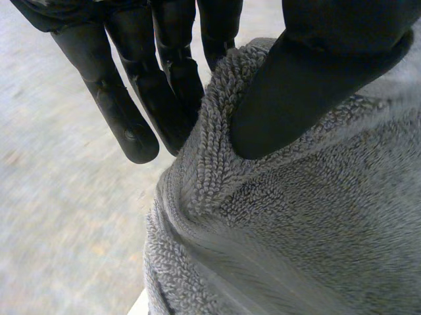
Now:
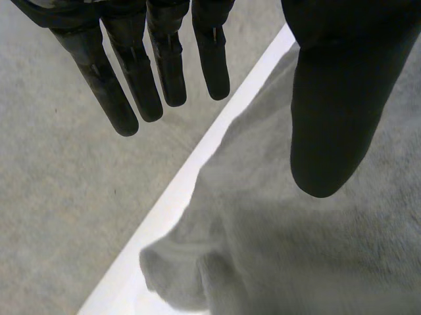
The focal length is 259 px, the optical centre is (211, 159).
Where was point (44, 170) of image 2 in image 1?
[76, 204]
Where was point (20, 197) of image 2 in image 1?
[53, 231]
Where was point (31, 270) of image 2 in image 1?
[64, 303]
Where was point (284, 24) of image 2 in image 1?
hidden
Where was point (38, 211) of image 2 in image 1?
[70, 244]
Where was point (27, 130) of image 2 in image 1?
[61, 165]
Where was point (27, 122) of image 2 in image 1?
[60, 157]
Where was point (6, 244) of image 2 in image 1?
[41, 277]
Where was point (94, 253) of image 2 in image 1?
[123, 284]
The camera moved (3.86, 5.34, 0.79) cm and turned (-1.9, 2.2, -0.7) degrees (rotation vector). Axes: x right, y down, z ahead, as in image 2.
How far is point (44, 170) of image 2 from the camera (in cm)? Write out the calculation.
Same point in image 1: (76, 204)
Lens distortion: small
Without the rotation = (76, 204) rotated by (1.9, -2.2, 0.7) degrees = (63, 194)
Shift in y = 194 - 170 = 24 px
Pixels from centre = 194 - 159 = 35 px
Depth = (focal length · move down - pixels from centre · move ahead) / shift = (259 · 5.34 - 35 · 0.79) / 24 = (1383.06 - 27.65) / 24 = 1355.41 / 24 = 56.5 cm
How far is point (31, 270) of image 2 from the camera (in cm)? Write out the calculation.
Same point in image 1: (64, 303)
Lens distortion: small
Without the rotation = (64, 303) rotated by (1.9, -2.2, 0.7) degrees = (52, 293)
Shift in y = 293 - 270 = 23 px
Pixels from centre = 293 - 159 = 134 px
Depth = (focal length · move down - pixels from centre · move ahead) / shift = (259 · 5.34 - 134 · 0.79) / 23 = (1383.06 - 105.86) / 23 = 1277.2 / 23 = 55.5 cm
